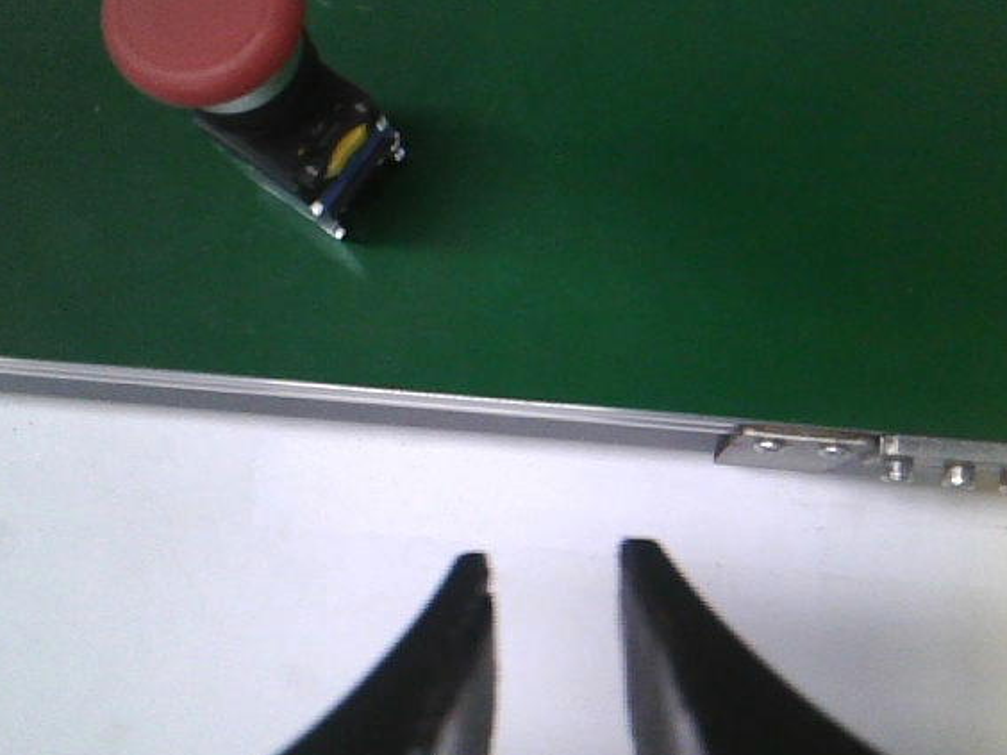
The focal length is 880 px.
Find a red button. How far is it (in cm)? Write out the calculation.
Position in the image: (195, 34)
Endpoints: (104, 37), (300, 37)
Apparent size = 300 - 104 = 196 px
Real size ~ 3.5 cm
Distance = focal length * real size / apparent size = 880 * 3.5 / 196 = 15.7 cm
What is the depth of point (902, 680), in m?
0.256
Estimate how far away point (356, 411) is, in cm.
25.3
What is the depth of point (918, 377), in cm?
21.5
